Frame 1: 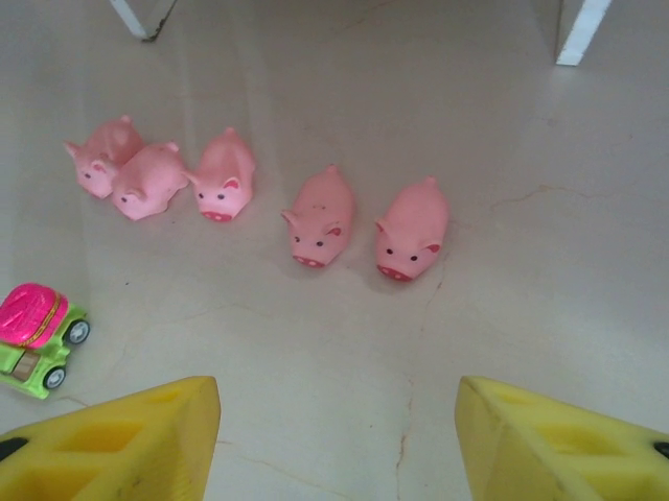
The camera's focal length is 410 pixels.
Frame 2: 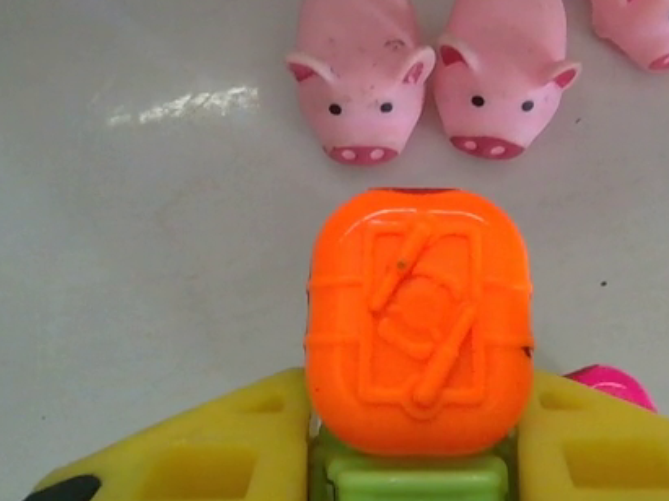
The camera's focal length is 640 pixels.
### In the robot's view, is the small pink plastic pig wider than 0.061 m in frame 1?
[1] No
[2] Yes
1

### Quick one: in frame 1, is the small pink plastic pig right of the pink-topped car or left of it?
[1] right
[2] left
1

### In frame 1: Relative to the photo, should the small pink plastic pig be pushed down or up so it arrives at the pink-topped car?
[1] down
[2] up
1

